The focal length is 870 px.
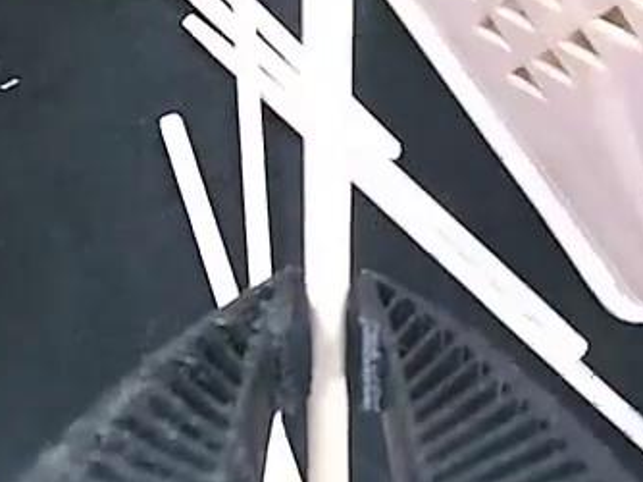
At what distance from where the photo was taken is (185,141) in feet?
0.761

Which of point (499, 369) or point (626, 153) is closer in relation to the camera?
point (499, 369)

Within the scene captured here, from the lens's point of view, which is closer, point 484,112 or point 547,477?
point 547,477

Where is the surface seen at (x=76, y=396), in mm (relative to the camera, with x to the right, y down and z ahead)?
(-59, 37, 223)

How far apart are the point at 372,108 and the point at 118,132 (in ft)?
0.221

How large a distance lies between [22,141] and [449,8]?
0.114 metres

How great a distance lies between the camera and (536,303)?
0.804 ft

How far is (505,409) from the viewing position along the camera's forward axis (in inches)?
3.94

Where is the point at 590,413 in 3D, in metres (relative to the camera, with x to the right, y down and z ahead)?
(0.077, 0.050, 0.246)

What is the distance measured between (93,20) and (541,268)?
0.139 metres

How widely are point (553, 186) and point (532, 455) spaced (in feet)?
0.533

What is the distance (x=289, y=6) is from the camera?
0.239 m

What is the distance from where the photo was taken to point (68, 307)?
0.225m

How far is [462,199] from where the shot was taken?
0.244 meters

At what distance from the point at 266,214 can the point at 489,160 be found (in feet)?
0.216

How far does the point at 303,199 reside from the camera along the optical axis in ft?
0.774

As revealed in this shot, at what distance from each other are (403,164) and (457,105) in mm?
24

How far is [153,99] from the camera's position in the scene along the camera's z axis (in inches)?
9.11

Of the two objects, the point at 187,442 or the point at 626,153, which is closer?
the point at 187,442

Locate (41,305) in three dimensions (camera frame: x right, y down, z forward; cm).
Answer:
(-6.7, 1.5, 22.4)

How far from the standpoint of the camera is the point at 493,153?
0.246m
